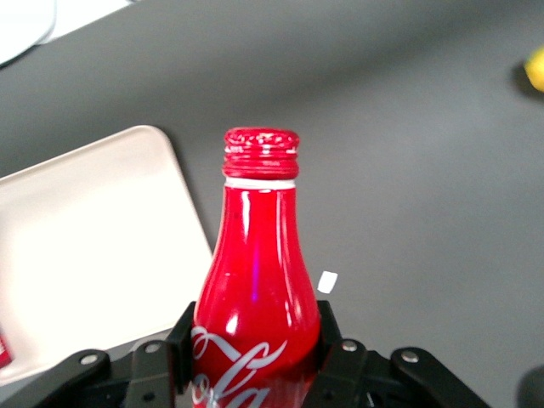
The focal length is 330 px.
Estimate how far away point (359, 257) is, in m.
0.434
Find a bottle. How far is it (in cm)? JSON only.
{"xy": [256, 320], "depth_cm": 10.6}
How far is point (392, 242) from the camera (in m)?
0.432
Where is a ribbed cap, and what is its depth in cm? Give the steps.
Position in the image: (261, 153)
Endpoints: (225, 151), (296, 155)
Size in pixels = √((296 − 225)² + (155 − 151)²) = 71 px
Actual size ≈ 2.5 cm
Depth = focal length × actual size / size in pixels = 330 × 2.5 / 71 = 11.6 cm
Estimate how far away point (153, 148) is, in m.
0.425
